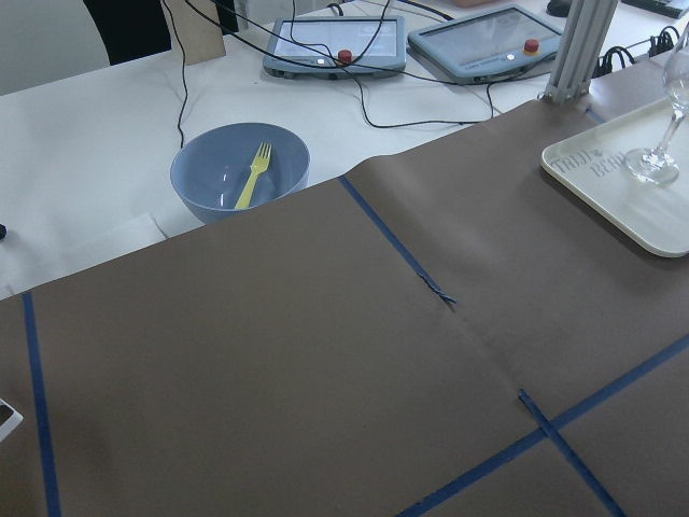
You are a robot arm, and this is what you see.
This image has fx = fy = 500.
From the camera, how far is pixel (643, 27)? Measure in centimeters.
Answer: 114.2 centimeters
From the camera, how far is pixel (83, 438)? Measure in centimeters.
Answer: 43.8 centimeters
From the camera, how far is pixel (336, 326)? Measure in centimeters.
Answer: 51.1 centimeters
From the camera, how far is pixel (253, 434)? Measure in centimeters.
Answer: 43.9 centimeters
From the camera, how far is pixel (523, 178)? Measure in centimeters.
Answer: 65.8 centimeters
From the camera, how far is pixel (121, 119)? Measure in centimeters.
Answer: 93.5 centimeters
